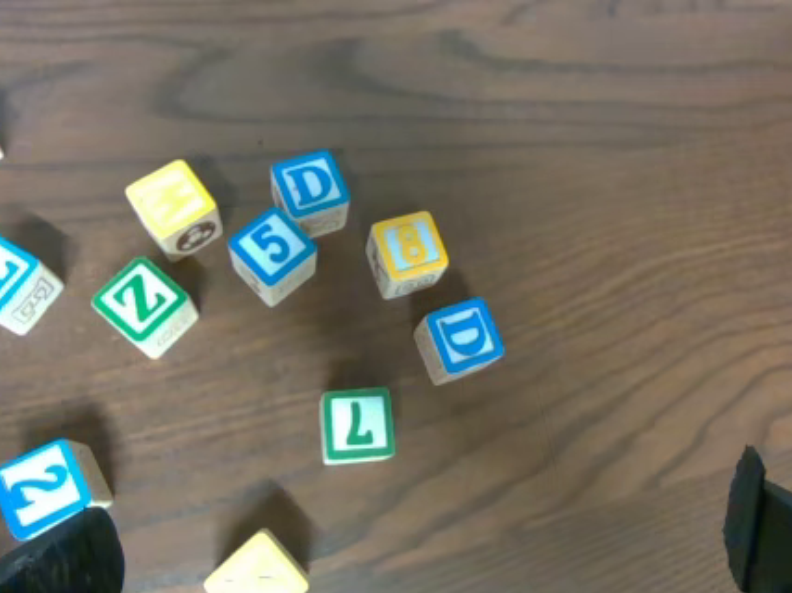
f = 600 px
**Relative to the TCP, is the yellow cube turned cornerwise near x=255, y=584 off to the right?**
no

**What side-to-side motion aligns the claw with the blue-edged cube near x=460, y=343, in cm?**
Looks like 2.2 cm to the right.

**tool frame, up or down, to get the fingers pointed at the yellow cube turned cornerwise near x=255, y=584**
Shift down.

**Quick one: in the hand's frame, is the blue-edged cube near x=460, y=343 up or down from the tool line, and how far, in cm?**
The gripper should go 5.2 cm down.

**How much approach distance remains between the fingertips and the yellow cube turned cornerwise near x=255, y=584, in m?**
Looks like 0.103 m.

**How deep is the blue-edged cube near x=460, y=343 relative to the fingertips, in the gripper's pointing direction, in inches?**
7.2 in in the pointing direction.

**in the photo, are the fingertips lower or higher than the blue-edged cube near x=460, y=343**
The fingertips are lower in the photo.

